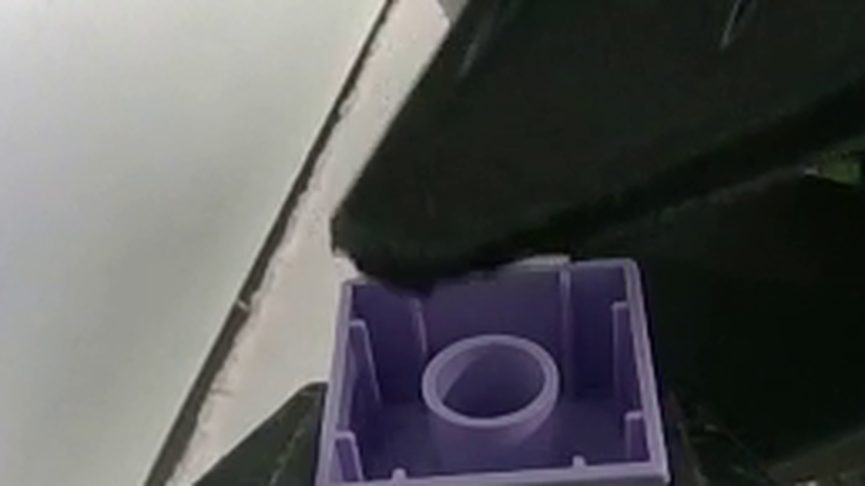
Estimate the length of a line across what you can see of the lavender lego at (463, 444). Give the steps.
Physical size ≈ 3.2 cm
Edge pixels: (323, 454), (661, 432)
Size in pixels = √((661 - 323)² + (454 - 432)²) = 339 px
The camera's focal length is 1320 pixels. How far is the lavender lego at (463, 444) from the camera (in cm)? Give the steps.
Distance = focal length · physical size / size in pixels = 1320 · 3.2 / 339 = 12.5 cm
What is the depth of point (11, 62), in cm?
35.5
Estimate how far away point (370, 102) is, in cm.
51.7
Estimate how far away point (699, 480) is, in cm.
11.3
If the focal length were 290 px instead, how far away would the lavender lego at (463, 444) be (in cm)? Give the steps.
Distance = focal length · physical size / size in pixels = 290 · 3.2 / 339 = 2.7 cm
